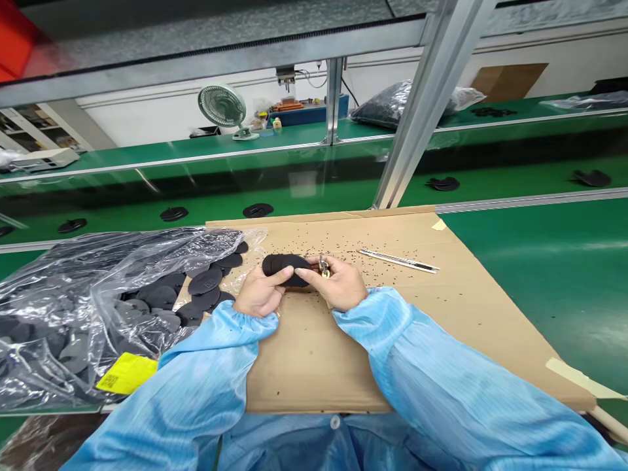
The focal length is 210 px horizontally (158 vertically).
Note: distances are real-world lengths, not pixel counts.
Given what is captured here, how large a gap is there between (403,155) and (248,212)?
39.1 cm

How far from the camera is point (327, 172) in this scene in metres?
1.090

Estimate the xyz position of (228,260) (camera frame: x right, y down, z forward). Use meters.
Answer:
(-0.186, 0.073, 0.423)

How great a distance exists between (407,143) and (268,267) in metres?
0.353

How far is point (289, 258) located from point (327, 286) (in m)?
0.081

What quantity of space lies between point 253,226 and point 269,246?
0.086 metres

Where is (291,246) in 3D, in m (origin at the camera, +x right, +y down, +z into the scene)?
(-0.052, 0.033, 0.456)

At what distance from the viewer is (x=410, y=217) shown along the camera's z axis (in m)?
0.507

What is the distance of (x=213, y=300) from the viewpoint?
1.165 ft

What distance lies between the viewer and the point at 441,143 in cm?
117.5

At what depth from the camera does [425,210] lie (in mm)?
509

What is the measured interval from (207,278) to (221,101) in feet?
3.507

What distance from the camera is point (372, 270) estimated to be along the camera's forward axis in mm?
414

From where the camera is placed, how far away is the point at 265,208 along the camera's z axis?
57.8cm

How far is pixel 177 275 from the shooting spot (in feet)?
1.264

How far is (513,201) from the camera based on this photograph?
534 millimetres

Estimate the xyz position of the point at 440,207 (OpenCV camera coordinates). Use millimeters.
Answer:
(276, -82, 505)
